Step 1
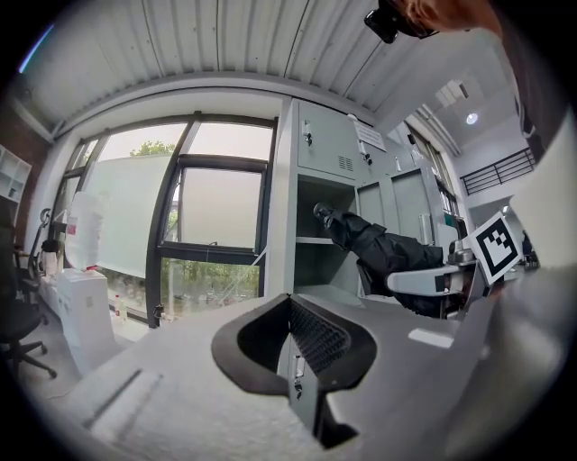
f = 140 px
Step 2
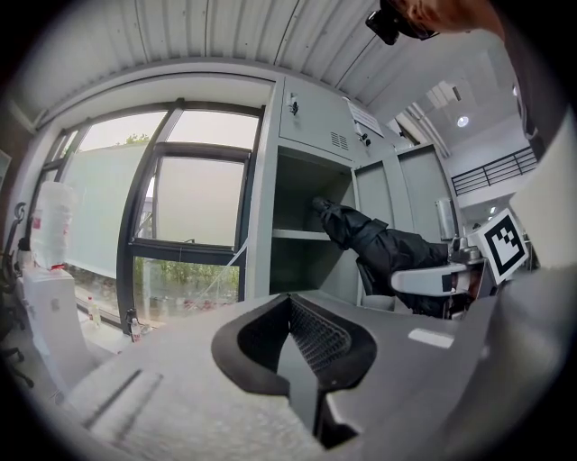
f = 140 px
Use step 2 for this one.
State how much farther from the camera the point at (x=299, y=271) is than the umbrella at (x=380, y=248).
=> 545 mm.
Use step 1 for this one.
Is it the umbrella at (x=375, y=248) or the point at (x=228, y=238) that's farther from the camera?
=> The point at (x=228, y=238) is farther.
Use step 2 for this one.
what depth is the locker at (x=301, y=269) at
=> Close to 715 mm.
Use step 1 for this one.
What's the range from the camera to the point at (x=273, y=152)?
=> Its depth is about 1233 mm.
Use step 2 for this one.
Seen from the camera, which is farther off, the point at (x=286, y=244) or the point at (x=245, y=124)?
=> It's the point at (x=245, y=124).
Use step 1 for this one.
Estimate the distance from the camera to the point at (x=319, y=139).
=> Estimated at 501 mm.
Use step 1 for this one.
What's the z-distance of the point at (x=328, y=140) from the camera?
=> About 514 mm from the camera.
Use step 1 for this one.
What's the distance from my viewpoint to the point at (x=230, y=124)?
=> Approximately 1290 mm.
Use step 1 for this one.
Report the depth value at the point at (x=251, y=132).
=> The depth is 1346 mm.
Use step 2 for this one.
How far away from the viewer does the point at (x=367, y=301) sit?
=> Somewhere near 309 mm.
